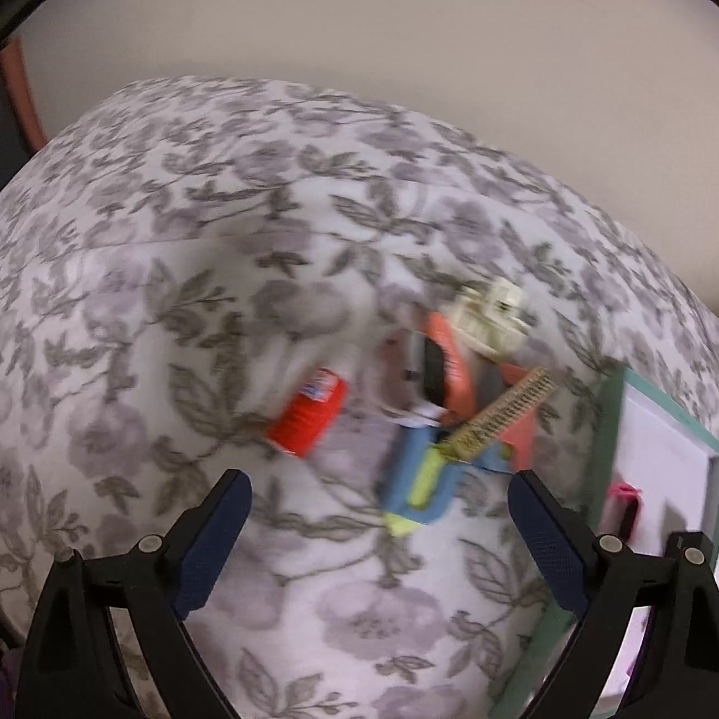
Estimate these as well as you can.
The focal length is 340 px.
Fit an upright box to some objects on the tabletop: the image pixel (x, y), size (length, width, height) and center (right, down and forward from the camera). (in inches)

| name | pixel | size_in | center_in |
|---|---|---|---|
| red bottle | [319, 401] | [3.1, 1.0, 0.8] | [-0.8, 0.8, 7.7] |

